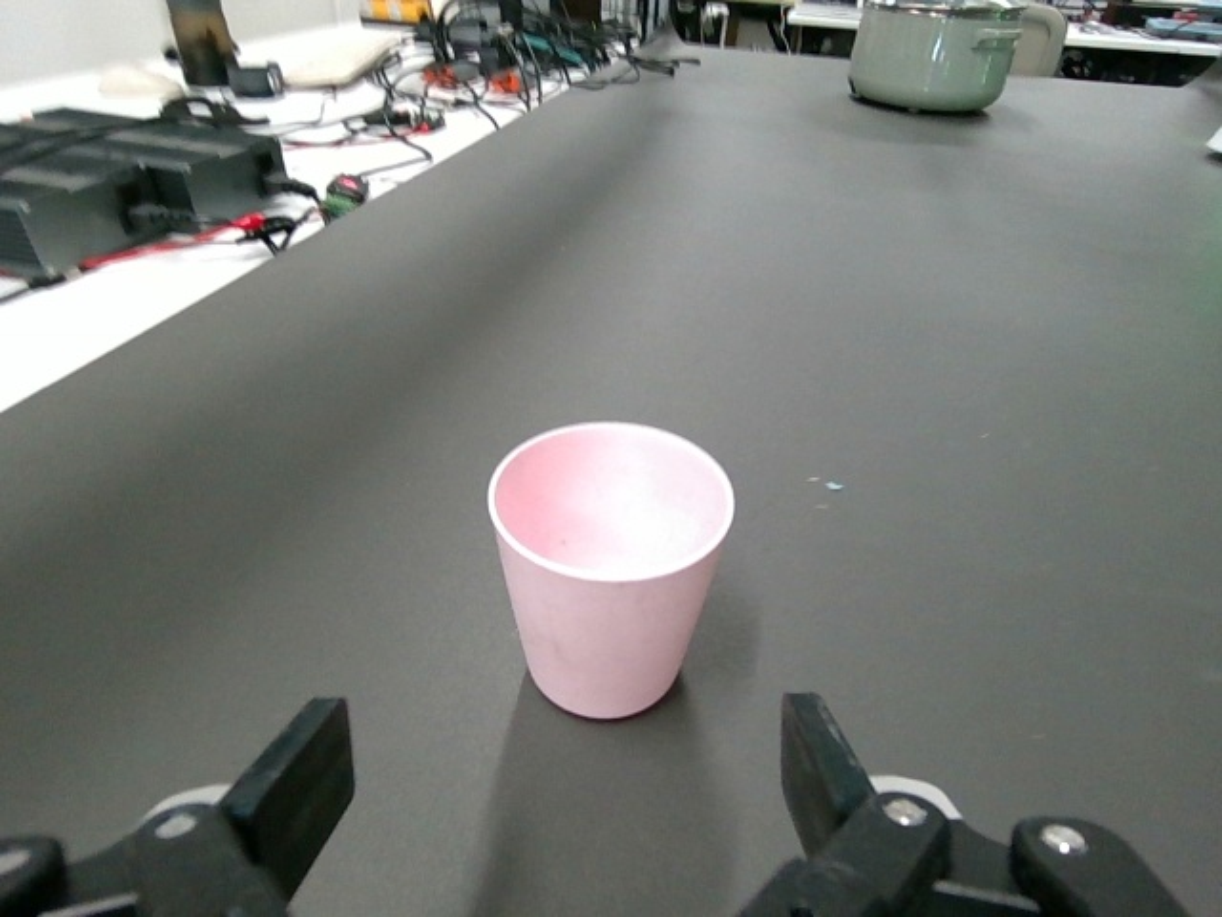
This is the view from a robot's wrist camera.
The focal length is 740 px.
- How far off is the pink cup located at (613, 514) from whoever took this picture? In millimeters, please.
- That's 272 mm.
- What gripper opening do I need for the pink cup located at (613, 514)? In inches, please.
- 2.6 in
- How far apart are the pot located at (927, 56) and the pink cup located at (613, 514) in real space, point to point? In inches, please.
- The distance is about 44.9 in.
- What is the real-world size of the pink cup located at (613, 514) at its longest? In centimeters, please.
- Best guess, 9.9 cm.
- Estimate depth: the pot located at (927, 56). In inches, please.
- Depth: 43.2 in.
